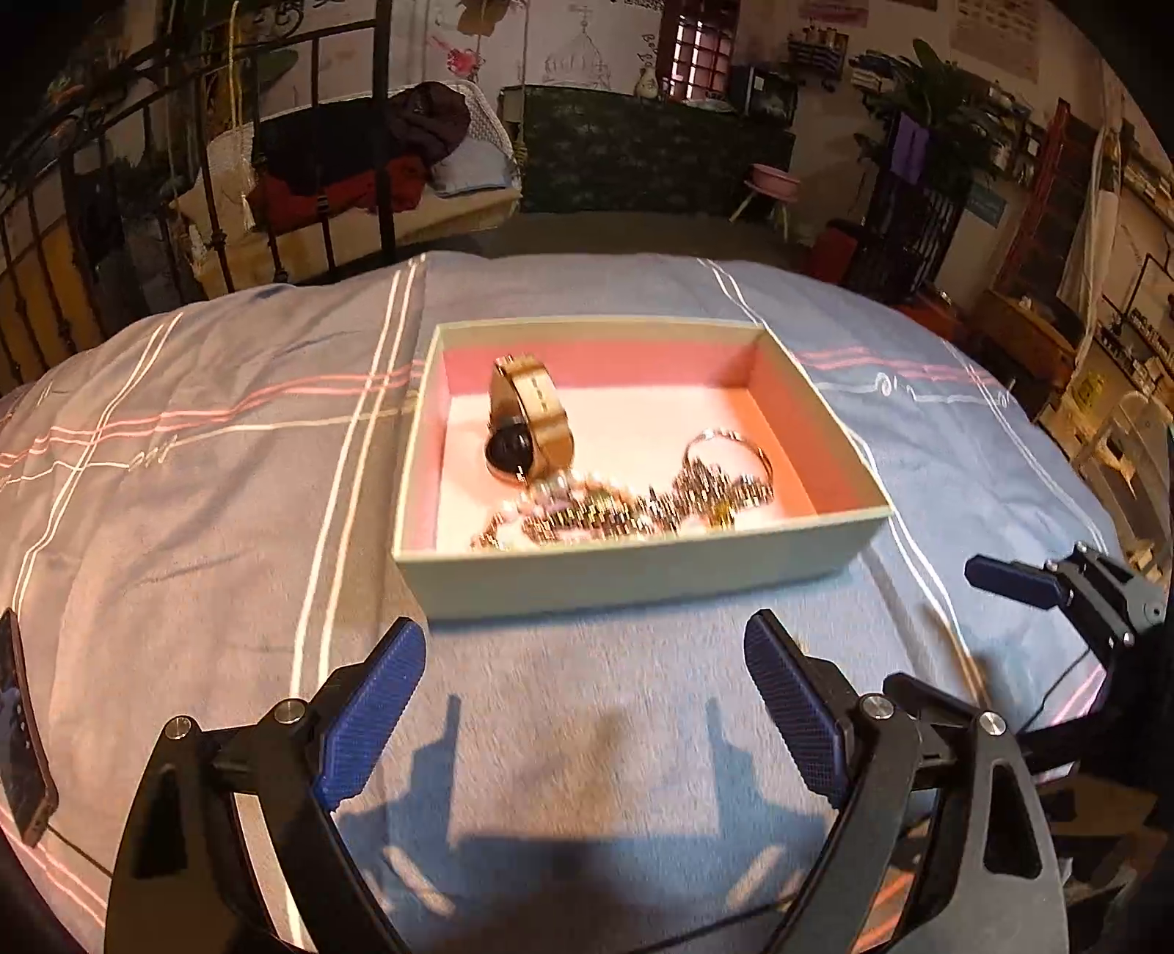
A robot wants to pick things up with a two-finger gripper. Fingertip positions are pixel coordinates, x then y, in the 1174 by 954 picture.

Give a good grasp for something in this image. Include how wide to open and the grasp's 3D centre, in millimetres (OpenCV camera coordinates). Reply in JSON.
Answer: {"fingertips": [[478, 444], [578, 412]], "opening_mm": 52, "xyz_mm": [-27, -32, 209]}

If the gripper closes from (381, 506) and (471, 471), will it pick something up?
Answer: Yes

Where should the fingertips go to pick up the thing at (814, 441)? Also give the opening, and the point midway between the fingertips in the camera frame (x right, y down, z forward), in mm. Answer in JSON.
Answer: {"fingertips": [[685, 528], [733, 627]], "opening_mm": 49, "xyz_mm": [49, 32, 174]}

